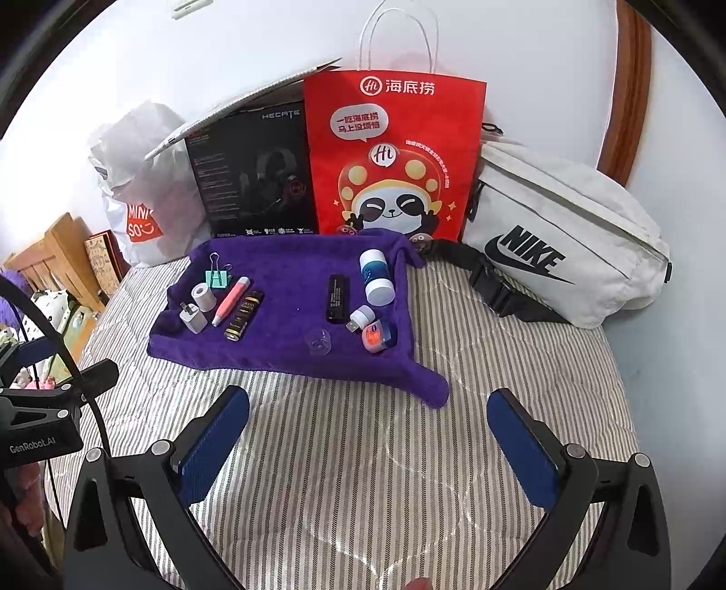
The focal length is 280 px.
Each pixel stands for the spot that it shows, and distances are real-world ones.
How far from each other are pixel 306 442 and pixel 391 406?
9.4cm

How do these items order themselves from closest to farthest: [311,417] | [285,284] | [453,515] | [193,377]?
[453,515], [311,417], [193,377], [285,284]

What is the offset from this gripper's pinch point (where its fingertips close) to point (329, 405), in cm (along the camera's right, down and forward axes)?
(-4.3, 6.4, 14.8)

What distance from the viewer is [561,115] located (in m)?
0.304

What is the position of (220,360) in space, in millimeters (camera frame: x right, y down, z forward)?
(-173, 60, 288)

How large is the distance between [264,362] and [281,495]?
0.462 feet

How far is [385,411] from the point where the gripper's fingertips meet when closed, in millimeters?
159

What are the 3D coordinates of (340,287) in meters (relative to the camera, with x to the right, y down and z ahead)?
(-0.037, -0.028, 0.364)

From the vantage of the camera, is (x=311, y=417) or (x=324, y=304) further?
(x=324, y=304)

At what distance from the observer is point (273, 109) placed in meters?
0.293

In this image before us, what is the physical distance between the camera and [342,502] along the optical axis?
0.691 feet

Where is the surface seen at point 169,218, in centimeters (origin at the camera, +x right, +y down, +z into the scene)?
(-33.7, -15.2, 36.4)

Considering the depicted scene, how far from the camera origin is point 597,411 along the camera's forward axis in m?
0.249

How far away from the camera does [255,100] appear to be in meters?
0.290

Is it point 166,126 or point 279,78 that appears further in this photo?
point 166,126

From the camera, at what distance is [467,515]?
7.69 inches

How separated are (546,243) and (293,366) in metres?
0.346

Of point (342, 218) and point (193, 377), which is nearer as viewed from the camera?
point (193, 377)

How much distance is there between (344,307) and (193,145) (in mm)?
355

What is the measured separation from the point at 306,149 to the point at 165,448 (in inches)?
15.29

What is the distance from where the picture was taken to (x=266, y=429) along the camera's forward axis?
257 mm

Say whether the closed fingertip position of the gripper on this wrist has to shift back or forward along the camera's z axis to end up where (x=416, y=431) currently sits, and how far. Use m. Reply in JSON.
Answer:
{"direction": "forward", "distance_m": 0.128}

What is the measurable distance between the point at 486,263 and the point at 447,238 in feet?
0.297

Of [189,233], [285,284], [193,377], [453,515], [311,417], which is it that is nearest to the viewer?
[453,515]

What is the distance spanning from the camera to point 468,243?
0.421 meters

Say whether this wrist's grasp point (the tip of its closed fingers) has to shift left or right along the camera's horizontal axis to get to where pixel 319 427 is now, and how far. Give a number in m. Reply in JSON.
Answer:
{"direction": "left", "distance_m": 0.052}

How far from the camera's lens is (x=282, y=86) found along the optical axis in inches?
8.60
